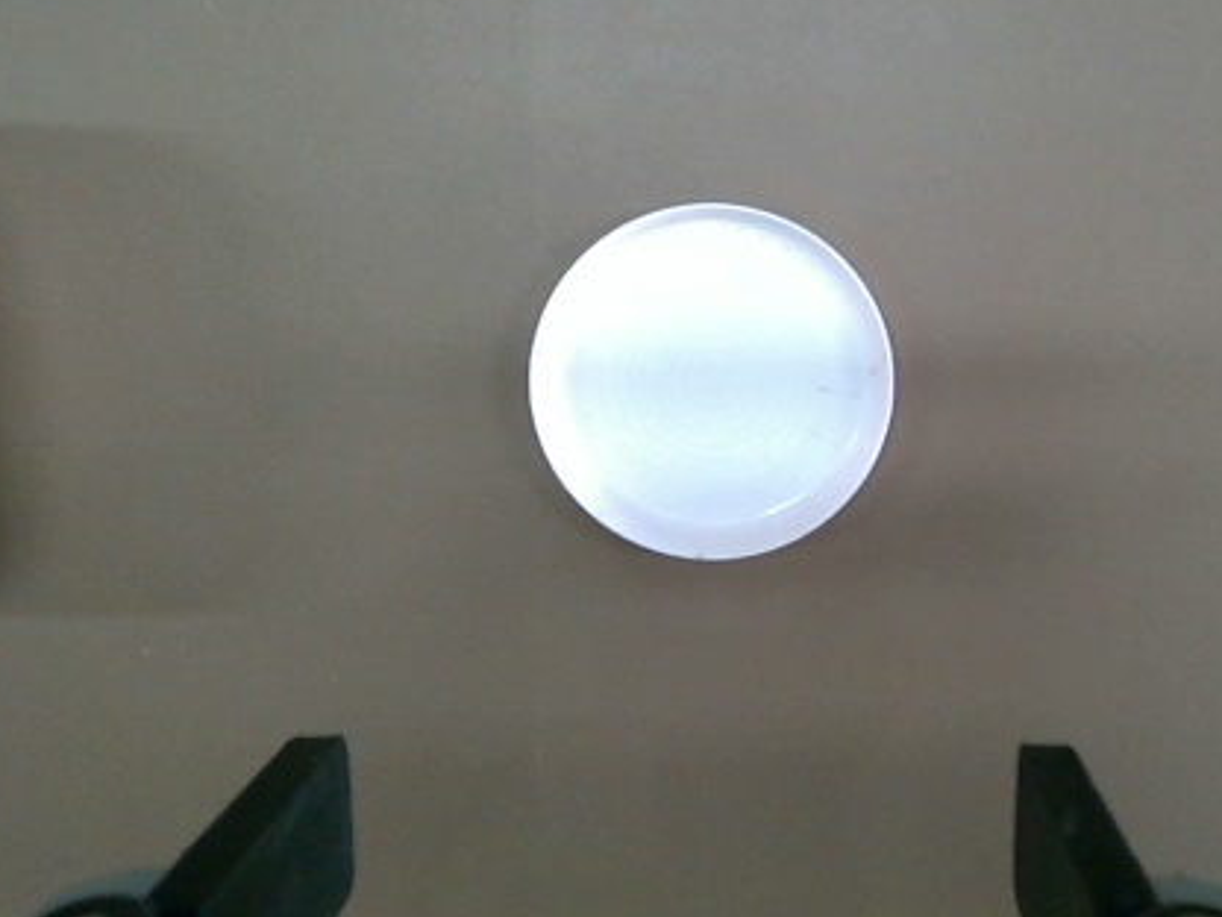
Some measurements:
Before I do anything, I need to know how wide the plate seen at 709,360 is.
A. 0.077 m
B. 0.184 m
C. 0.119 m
B
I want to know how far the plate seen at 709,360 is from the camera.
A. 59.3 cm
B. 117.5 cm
A
